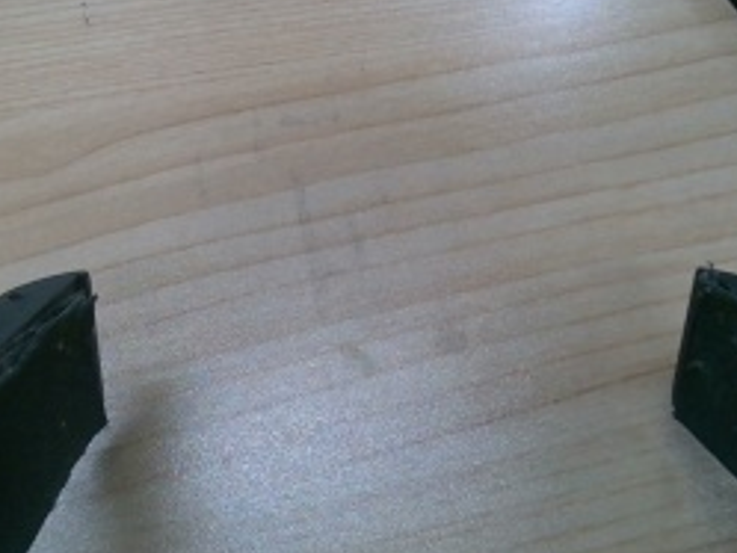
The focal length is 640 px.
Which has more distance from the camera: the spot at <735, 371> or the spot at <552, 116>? spot at <552, 116>
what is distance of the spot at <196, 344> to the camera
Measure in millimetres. 112
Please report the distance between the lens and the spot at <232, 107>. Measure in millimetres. 138
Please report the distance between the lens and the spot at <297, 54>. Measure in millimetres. 146
